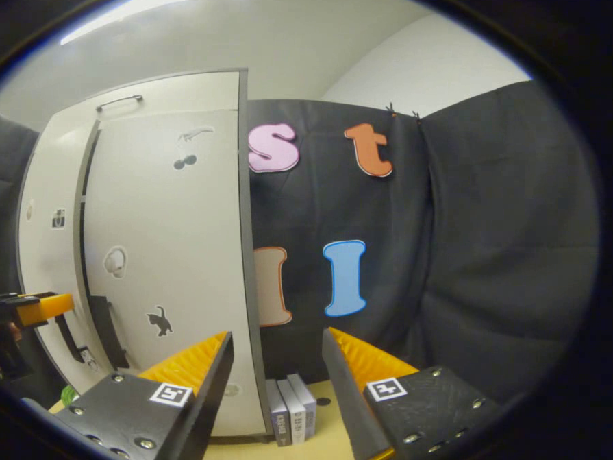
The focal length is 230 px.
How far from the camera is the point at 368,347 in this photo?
0.11 metres

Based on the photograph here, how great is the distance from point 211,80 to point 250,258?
420 millimetres

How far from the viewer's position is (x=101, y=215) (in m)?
0.24

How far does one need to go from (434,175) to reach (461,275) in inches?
18.70

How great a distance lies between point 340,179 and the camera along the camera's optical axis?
0.74 metres

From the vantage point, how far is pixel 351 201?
74.5cm

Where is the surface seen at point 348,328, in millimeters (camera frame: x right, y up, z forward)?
(169, -407, 724)

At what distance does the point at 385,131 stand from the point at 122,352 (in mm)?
1131

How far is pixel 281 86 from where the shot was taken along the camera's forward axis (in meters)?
1.61

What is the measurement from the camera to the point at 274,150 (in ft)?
2.32

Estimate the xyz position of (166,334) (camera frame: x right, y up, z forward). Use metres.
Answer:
(-0.216, -0.189, 0.256)

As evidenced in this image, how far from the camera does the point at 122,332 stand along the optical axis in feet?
0.75

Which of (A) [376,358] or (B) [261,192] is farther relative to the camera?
(B) [261,192]

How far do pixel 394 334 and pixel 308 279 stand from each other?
1.591 ft

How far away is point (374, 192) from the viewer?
30.18 inches

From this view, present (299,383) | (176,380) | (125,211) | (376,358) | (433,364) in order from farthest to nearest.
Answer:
1. (433,364)
2. (299,383)
3. (125,211)
4. (376,358)
5. (176,380)

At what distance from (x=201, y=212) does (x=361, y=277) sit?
0.61 m

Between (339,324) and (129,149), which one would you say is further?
(339,324)

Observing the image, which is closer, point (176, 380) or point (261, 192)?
point (176, 380)

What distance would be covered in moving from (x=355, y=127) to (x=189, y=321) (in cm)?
88.5

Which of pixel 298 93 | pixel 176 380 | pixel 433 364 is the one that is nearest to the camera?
pixel 176 380

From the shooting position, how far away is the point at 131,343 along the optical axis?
0.23 metres

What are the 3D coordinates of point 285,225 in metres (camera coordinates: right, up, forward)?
(-0.067, 0.018, 0.696)
